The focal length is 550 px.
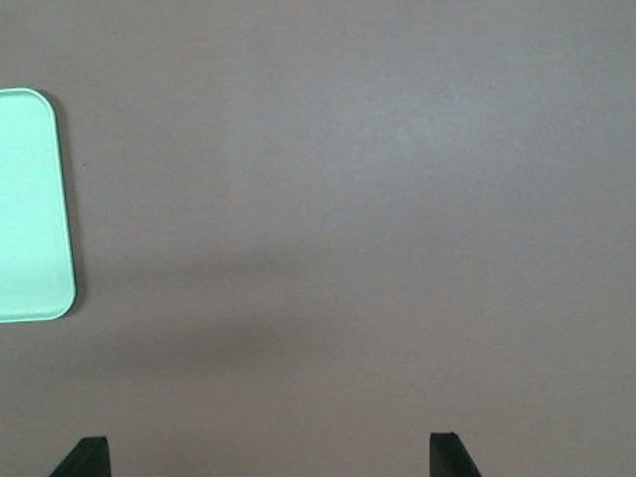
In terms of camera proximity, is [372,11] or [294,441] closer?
[372,11]

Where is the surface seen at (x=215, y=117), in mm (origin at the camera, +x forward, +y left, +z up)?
(614, 116, 137)

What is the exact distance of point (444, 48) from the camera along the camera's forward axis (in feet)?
1.985

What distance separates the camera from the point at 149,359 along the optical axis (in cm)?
64.5

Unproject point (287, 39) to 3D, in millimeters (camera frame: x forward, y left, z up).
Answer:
(604, 34, 221)

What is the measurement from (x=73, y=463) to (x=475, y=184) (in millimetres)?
559

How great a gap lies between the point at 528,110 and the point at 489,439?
39.1cm

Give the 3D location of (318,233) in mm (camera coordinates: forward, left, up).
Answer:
(628, 0, 5)

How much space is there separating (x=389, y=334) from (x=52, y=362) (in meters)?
0.407

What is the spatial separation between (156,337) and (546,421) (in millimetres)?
479

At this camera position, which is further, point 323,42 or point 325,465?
point 325,465

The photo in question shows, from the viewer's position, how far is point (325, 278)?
2.080 ft

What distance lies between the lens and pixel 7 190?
617 mm

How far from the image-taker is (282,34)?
0.604 meters

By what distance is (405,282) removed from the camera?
24.98 inches

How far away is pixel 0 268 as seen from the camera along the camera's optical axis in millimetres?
626

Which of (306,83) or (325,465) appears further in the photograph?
(325,465)

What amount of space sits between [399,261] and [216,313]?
22.2 centimetres

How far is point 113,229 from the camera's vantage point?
0.628 m

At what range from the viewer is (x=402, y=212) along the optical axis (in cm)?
62.6

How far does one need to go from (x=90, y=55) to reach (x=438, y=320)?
0.501 meters
